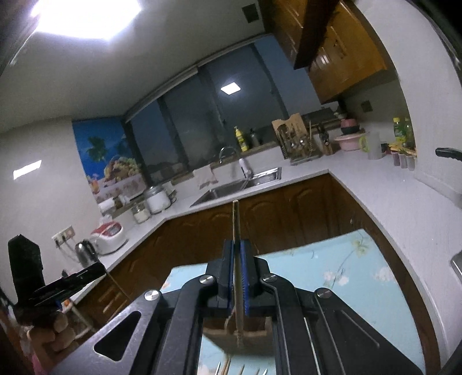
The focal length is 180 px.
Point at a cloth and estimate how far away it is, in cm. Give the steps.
Position in the image: (204, 176)
Opposite edges: (201, 167), (208, 185)
Size in pixels = sqrt((208 - 201)^2 + (185 - 167)^2) = 19 px
Real size: about 21.0 cm
Distance = focal length * real size / size in pixels = 180 * 21.0 / 19 = 198.9 cm
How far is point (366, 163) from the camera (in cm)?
85.2
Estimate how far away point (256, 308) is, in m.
0.07
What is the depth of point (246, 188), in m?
1.40
